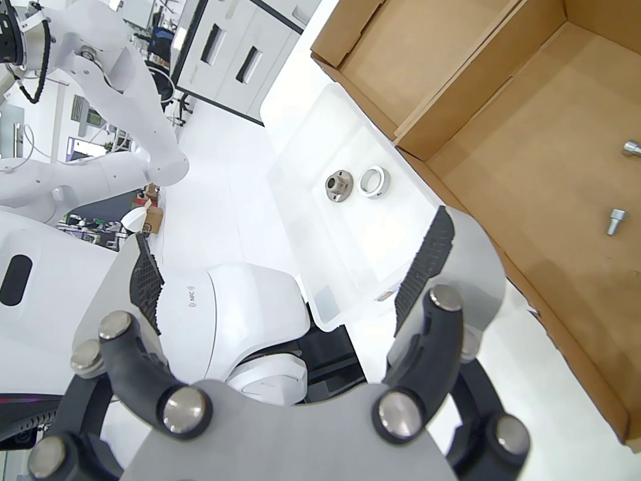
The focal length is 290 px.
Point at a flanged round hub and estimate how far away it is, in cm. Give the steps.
Position in the image: (339, 185)
Edges: (339, 170), (339, 202)
Size in the image = 202 − 170 = 32 px
Physical size ≈ 5.4 cm
Depth = focal length × physical size ÷ size in the image = 290 × 5.4 ÷ 32 = 48.9 cm
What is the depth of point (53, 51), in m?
0.34
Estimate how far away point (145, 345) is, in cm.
7.5
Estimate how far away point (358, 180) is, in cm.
46.8
